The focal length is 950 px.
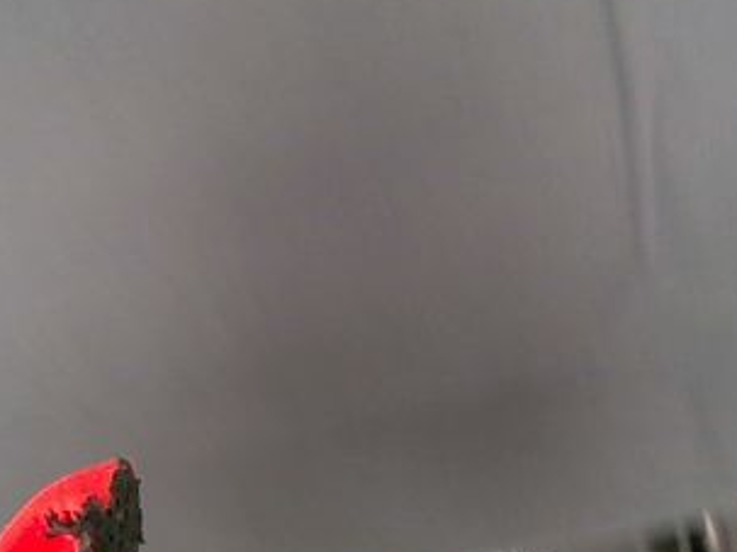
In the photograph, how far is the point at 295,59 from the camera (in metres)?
0.18

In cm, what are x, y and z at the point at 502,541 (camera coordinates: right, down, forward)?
(3.2, 6.3, 22.4)

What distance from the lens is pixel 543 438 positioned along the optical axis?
0.21 meters

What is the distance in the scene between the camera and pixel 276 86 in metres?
0.18

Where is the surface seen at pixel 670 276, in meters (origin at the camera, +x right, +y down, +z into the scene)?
(0.064, 0.000, 0.201)

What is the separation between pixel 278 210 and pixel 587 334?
0.07 meters

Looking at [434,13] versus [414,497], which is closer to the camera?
[434,13]

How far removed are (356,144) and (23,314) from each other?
3.10 inches

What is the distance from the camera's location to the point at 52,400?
205mm

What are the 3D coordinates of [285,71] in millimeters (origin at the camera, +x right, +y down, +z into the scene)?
(-16, -39, 182)

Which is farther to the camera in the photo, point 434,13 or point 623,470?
point 623,470

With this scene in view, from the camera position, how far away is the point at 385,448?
0.21 m

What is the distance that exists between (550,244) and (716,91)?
0.145 feet

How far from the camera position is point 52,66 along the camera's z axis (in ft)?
0.59

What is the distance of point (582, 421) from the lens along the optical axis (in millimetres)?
213

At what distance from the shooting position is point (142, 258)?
0.20 m

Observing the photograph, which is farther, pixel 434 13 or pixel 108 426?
pixel 108 426

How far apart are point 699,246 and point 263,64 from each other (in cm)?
9.7

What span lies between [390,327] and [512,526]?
0.06 m

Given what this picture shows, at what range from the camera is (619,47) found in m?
0.18

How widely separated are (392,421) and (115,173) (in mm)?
80
